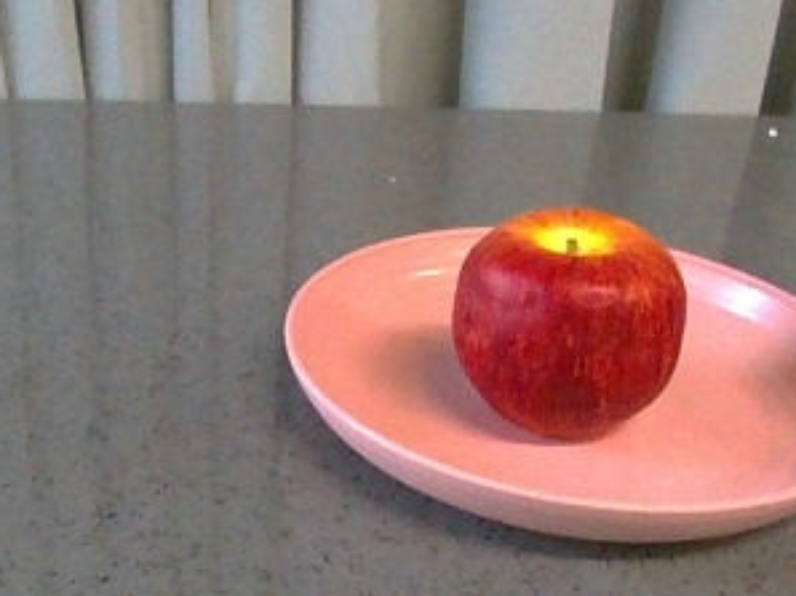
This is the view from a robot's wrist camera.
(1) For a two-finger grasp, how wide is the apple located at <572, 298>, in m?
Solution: About 0.068 m
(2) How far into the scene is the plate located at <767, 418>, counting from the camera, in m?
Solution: About 0.356 m
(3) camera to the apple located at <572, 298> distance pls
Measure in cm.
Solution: About 30.8 cm
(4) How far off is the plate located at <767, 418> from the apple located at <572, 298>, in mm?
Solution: About 99 mm
